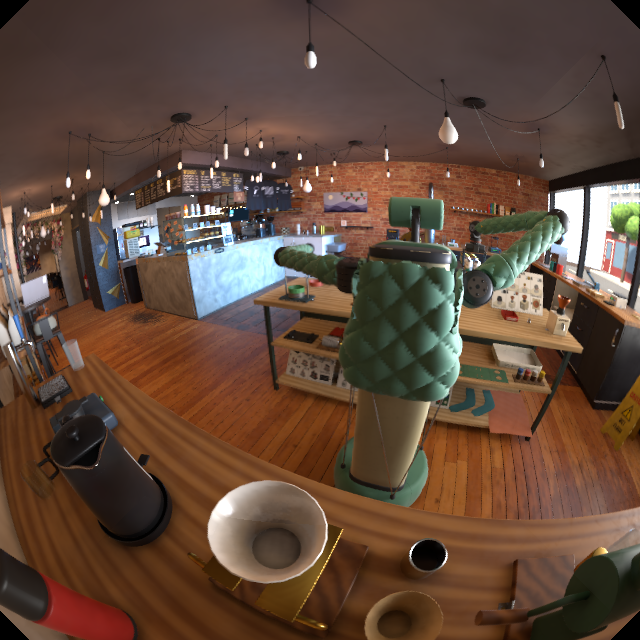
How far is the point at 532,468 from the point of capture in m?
1.131

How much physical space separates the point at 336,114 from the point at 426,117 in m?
0.997

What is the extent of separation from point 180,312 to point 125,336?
1008mm

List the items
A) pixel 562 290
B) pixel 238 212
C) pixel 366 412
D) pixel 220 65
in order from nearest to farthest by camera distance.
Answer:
pixel 366 412
pixel 220 65
pixel 562 290
pixel 238 212

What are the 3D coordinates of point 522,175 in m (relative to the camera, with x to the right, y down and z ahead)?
(3.986, -2.845, 3.465)

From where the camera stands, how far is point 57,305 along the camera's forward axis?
5156 mm

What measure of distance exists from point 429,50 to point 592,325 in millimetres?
2801

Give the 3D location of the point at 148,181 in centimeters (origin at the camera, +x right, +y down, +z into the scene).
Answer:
(-304.3, -245.8, 346.3)

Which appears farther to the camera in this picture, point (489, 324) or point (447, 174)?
point (447, 174)

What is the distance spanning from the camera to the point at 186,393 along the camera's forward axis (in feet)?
6.832

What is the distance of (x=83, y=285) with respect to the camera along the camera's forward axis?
5.193 m

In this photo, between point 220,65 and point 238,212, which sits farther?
point 238,212

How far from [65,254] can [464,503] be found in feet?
29.549

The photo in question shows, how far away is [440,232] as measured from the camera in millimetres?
4696

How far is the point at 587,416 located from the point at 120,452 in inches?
119.43

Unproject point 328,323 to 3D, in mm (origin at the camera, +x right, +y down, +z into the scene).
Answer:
(75, 31, 2301)

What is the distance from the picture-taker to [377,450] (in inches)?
37.91

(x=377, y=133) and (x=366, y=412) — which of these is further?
(x=377, y=133)

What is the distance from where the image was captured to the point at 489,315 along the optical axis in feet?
4.600

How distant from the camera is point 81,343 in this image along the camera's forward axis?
2925 mm

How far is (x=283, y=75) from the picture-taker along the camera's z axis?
4.458 feet

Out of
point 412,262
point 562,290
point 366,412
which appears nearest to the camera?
point 412,262

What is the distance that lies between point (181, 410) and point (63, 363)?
2503mm
